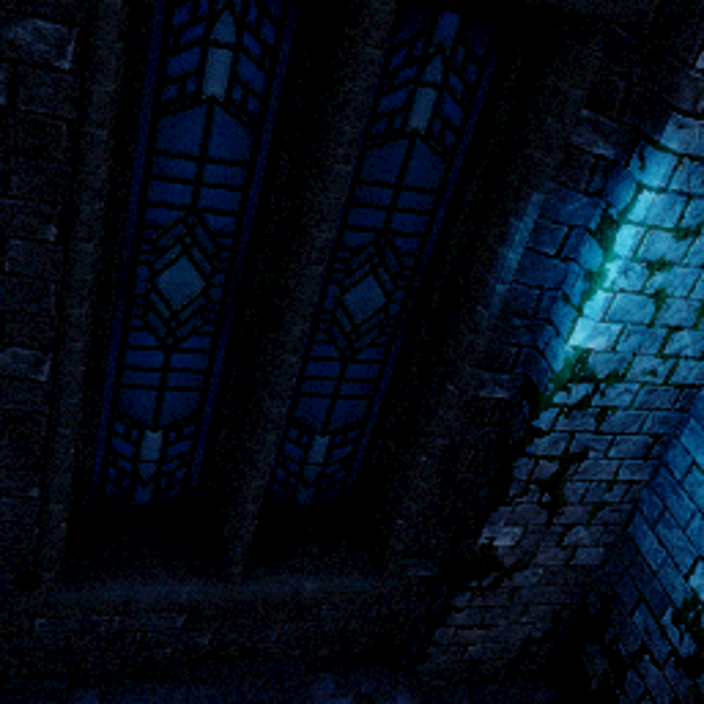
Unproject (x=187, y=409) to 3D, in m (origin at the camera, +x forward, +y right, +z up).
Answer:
(4.98, -0.92, -0.31)

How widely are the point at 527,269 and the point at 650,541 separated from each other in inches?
82.9

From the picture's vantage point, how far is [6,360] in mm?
4089

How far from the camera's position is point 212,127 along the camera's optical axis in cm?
402

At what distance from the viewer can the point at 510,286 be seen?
14.9ft

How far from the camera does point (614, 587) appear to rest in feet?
19.0

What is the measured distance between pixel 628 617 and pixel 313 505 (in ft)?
7.03

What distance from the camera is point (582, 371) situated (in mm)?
4627

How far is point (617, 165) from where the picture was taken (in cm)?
422

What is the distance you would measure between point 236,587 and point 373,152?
268 cm

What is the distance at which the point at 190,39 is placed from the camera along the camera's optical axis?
3763 mm

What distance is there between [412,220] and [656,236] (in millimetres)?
1227

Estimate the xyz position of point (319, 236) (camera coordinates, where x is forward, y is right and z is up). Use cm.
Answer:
(395, -14, 53)

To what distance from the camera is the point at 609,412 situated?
4.87 m

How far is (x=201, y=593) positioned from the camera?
17.0 ft

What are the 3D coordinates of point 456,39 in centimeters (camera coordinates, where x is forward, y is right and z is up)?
(404, 49, 147)
